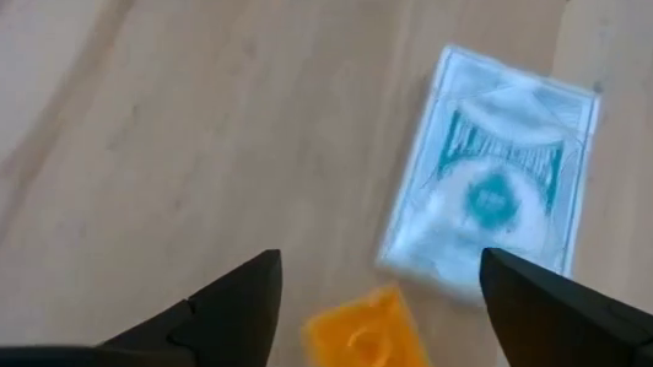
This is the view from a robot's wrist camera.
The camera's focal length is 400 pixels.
- Tell me how far into the scene the point at [252, 216] sits, measured from the camera. Measure in centimeters. Tell me briefly.
- Maybe 15.2 centimeters.
- Estimate how far the small orange block at [379, 354] lies from the point at [449, 16] in the physical scene. Measure in centimeters. Tell me briefly.
- About 15.0 centimeters.
- Find out if the white picture card at [495, 194] is farther than 30 centimeters from the camera
Yes or no?
- no
- How far does the camera sit from the small orange block at [379, 354] (centimeters)? Answer in a sentence.
- It's roughly 11.8 centimeters from the lens.
- between the point at [147, 65] and the point at [360, 270] which is further from camera
Answer in a sentence.
- The point at [147, 65] is further away.
- is the camera less than 8 centimeters away from the point at [449, 16]
Yes or no?
- no
